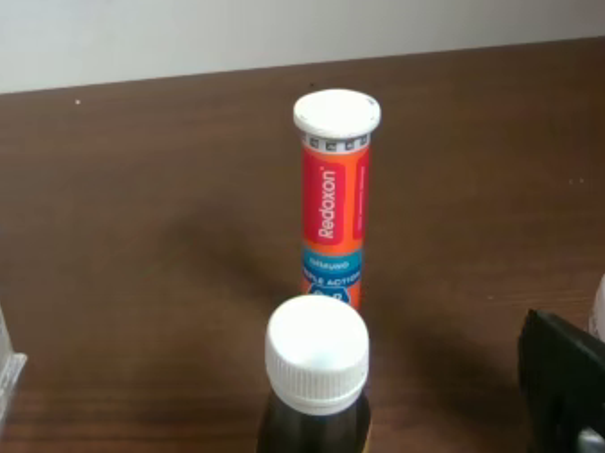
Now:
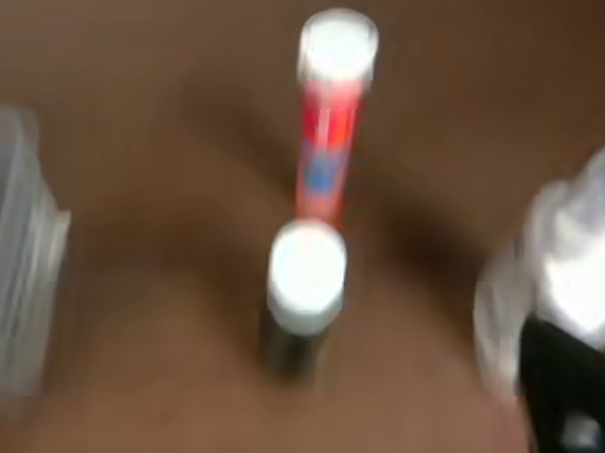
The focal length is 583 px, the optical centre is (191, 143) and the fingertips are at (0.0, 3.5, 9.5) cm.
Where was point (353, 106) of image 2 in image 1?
[361, 166]
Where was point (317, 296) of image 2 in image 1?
[335, 358]
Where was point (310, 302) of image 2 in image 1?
[325, 365]
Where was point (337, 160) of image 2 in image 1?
[349, 232]
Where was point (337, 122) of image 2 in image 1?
[344, 185]
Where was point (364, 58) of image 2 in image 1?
[367, 121]
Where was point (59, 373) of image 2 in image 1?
out of view
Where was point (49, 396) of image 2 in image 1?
out of view
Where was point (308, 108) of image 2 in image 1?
[309, 171]
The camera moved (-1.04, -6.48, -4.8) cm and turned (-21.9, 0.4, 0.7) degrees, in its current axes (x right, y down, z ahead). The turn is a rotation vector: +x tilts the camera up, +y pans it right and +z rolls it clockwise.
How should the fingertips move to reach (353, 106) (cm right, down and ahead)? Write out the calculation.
Same point in image 1: (361, 166)
Lens distortion: small
Corrected for the turn = (361, 166) rotated by (21.9, -0.4, -0.7) degrees = (366, -67)
Disparity in y = -67 - 106 = -173 px
Pixels from centre = -67 - 143 = -210 px
Depth = (focal length × move down - pixels from centre × move ahead) / disparity = (583 × (-6.48) - (-210) × (-4.8)) / (-173) = (-3777.84 - 1008) / (-173) = -4785.84 / (-173) = 27.7 cm
Right of the camera = (x - centre x) × depth / focal length = (353 - 191) × 27.7 / 583 = 7.7 cm
Down from the camera = (y - centre y) × depth / focal length = (106 - 143) × 27.7 / 583 = -1.8 cm
From the fingertips = (right, down, depth) - fingertips = (7.7, -1.8, 27.7) - (0.0, 3.5, 9.5) = (7.7, -5.3, 18.2) cm
Between the fingers? no
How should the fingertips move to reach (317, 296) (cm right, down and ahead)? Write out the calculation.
Same point in image 1: (335, 358)
Lens distortion: small
Corrected for the turn = (335, 358) rotated by (21.9, -0.4, -0.7) degrees = (323, 124)
Disparity in y = 124 - 296 = -172 px
Pixels from centre = 124 - 143 = -19 px
Depth = (focal length × move down - pixels from centre × move ahead) / disparity = (583 × (-6.48) - (-19) × (-4.8)) / (-172) = (-3777.84 - 91.2) / (-172) = -3869.04 / (-172) = 22.5 cm
Right of the camera = (x - centre x) × depth / focal length = (317 - 191) × 22.5 / 583 = 4.9 cm
Down from the camera = (y - centre y) × depth / focal length = (296 - 143) × 22.5 / 583 = 5.9 cm
From the fingertips = (right, down, depth) - fingertips = (4.9, 5.9, 22.5) - (0.0, 3.5, 9.5) = (4.9, 2.4, 13.0) cm
Between the fingers? no
